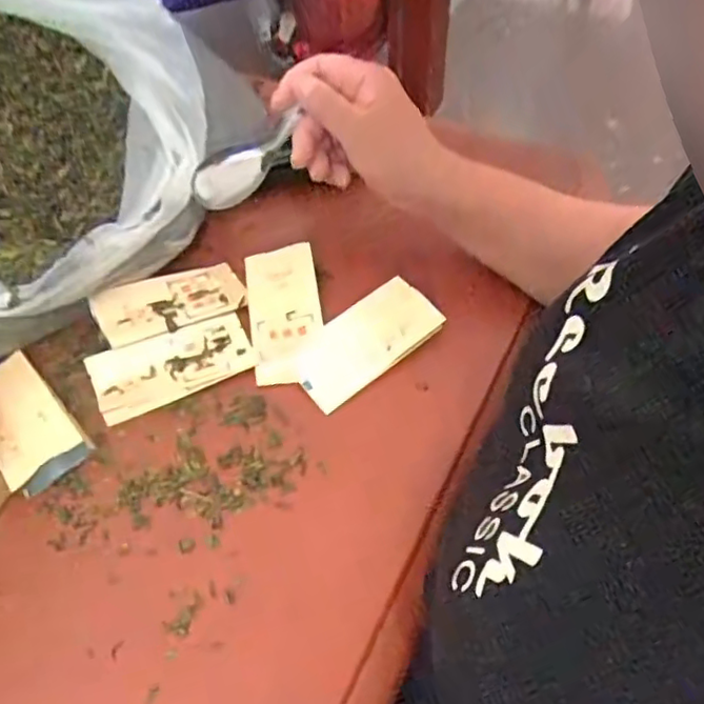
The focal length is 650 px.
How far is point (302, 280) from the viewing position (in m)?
0.480

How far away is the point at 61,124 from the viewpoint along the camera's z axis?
0.544 meters

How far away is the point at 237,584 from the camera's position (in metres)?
0.373

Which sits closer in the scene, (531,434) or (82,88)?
(531,434)

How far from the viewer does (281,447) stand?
1.381ft

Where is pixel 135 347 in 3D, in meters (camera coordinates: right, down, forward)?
(-0.149, -0.002, 0.448)

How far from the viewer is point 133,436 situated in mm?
426

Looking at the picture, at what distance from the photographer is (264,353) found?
458 mm

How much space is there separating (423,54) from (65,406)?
722mm

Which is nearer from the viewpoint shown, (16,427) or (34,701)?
(34,701)

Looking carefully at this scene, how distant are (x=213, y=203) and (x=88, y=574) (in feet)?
0.862

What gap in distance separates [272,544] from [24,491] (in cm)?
15.7

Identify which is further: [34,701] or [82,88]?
[82,88]

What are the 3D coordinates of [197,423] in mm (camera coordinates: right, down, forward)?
(-103, 48, 433)

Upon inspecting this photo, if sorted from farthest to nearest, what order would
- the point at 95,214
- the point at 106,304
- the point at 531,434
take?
the point at 95,214, the point at 106,304, the point at 531,434

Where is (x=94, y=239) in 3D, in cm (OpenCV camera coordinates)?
(-16.8, -7.3, 43.0)

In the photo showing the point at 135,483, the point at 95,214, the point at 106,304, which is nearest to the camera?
the point at 135,483

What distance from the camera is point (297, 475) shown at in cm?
41.2

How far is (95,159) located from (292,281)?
7.82 inches

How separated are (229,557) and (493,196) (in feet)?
0.982

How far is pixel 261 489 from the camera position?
404 millimetres

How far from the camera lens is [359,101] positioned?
0.442 metres

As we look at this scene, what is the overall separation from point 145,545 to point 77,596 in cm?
4.6
